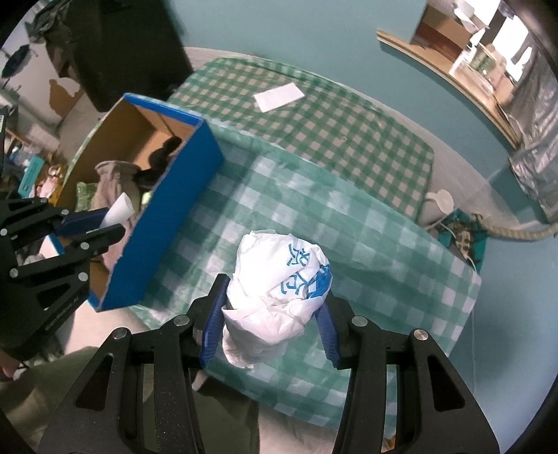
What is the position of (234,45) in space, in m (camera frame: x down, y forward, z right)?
(-0.876, 0.763, -0.174)

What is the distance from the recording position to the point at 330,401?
26.4 centimetres

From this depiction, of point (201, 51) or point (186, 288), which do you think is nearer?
point (186, 288)

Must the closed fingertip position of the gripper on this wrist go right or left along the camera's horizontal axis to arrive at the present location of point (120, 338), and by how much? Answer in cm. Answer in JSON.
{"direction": "left", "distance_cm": 5.7}

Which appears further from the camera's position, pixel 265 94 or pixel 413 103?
pixel 265 94

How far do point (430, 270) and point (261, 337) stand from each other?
36.2 centimetres

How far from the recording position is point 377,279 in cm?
30.6

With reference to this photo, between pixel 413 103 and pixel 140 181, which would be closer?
pixel 140 181

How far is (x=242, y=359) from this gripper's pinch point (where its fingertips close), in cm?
4.9

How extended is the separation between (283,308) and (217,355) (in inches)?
11.17

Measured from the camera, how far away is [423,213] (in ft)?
2.880

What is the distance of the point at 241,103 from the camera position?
808 mm

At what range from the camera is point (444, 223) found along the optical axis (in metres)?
0.902

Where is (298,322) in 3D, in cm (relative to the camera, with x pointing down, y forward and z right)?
(4.3, 8.8, 1.2)

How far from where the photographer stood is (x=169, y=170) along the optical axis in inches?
9.48

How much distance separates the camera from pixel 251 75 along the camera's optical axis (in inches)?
32.59

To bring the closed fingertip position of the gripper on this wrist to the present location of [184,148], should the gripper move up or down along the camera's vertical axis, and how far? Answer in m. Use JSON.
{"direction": "up", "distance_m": 0.134}

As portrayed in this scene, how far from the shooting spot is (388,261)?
311mm

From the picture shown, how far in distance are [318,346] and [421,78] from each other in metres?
0.840

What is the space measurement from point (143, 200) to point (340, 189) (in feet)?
1.100

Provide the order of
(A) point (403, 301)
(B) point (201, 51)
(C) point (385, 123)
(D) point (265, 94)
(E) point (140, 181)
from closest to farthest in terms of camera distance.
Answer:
(A) point (403, 301) → (E) point (140, 181) → (C) point (385, 123) → (D) point (265, 94) → (B) point (201, 51)

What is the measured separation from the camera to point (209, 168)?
0.333 metres

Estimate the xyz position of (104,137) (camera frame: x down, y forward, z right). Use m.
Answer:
(-0.171, 0.300, -0.321)

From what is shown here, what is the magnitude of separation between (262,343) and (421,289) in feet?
1.118

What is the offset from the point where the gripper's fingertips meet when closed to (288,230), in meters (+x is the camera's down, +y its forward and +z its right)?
(-0.030, 0.202, 0.027)

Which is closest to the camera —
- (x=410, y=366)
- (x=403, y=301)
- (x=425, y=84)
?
(x=410, y=366)

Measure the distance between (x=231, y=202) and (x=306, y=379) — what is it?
1.036 ft
